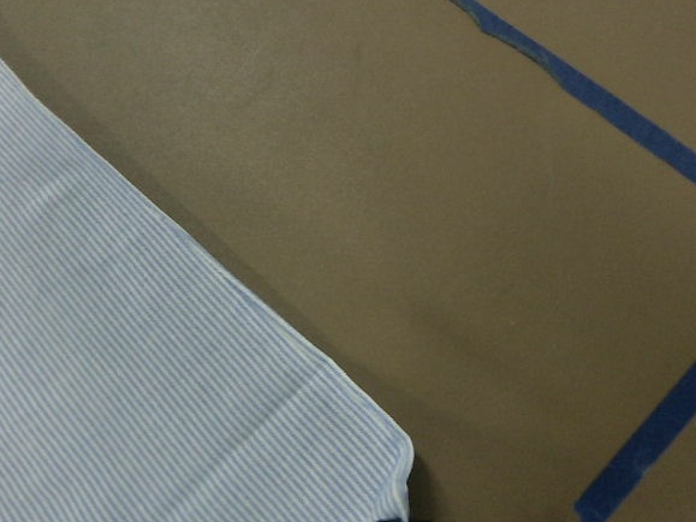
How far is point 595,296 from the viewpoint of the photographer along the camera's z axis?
0.632 feet

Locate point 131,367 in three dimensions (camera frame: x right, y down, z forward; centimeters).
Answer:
(-8.1, 4.0, 21.1)

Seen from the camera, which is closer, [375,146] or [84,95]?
[375,146]

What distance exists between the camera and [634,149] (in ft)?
0.668

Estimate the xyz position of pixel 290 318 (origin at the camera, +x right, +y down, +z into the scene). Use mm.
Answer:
(-21, 21, 208)

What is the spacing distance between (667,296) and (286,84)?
16.6 cm

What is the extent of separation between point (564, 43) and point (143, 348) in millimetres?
202

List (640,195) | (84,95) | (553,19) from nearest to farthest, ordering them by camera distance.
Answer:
(640,195) < (553,19) < (84,95)

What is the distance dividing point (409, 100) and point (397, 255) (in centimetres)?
6.5

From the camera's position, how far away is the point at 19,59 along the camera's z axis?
258 millimetres

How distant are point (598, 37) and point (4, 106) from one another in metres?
0.255

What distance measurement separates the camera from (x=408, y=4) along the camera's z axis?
23.4cm

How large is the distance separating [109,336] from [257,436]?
0.070 m

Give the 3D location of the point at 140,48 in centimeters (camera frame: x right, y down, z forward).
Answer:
(-9.3, -9.5, 24.9)

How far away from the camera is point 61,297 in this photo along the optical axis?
22.0 cm

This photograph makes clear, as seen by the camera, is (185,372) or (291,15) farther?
(291,15)

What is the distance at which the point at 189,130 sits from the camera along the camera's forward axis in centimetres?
23.5

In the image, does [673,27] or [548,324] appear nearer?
[548,324]

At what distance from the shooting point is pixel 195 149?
0.760 ft

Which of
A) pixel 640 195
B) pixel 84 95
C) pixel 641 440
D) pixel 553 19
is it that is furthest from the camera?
pixel 84 95

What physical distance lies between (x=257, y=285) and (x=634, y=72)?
16.6cm

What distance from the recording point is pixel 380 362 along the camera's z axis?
0.650ft

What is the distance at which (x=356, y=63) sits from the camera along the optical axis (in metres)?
0.230
